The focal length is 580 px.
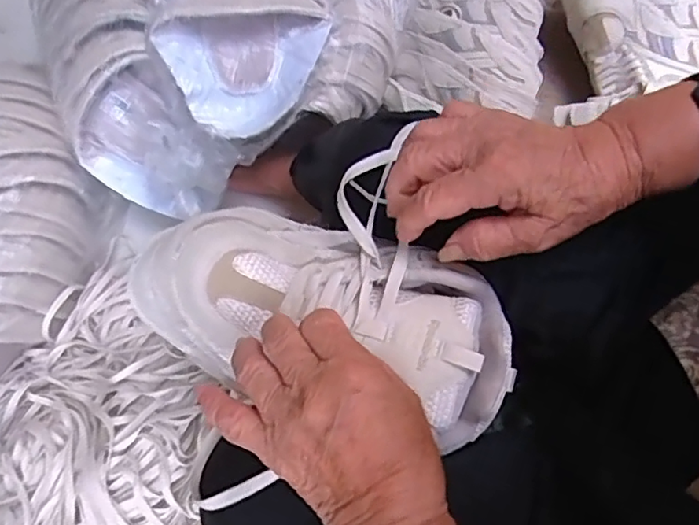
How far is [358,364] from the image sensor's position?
27.8 cm

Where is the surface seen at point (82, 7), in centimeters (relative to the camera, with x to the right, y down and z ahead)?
(-30.7, -29.7, 71.5)

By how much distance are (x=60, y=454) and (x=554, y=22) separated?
0.807 m

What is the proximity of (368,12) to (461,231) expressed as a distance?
474 mm

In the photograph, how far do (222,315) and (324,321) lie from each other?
86 mm

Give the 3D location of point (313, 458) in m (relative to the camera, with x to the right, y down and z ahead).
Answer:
(-0.016, 0.090, 0.275)

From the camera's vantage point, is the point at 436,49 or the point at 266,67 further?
the point at 436,49

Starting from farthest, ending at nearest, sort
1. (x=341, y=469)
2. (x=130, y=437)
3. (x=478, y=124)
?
1. (x=130, y=437)
2. (x=478, y=124)
3. (x=341, y=469)

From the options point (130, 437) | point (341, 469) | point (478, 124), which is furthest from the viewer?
point (130, 437)

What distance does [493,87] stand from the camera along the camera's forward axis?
0.695m

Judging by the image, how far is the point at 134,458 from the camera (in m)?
0.616

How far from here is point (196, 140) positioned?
0.649m

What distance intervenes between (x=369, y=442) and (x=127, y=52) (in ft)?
1.925

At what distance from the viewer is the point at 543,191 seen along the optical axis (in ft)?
0.926

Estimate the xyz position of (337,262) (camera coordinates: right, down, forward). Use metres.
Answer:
(-0.006, 0.000, 0.365)

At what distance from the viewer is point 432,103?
2.346ft

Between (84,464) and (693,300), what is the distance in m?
0.590

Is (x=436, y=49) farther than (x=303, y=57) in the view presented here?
Yes

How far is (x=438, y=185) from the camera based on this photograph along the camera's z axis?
0.967 feet

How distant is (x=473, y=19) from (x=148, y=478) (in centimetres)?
64.6

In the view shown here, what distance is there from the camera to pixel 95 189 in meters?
0.757

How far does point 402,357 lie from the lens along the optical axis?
0.334 meters
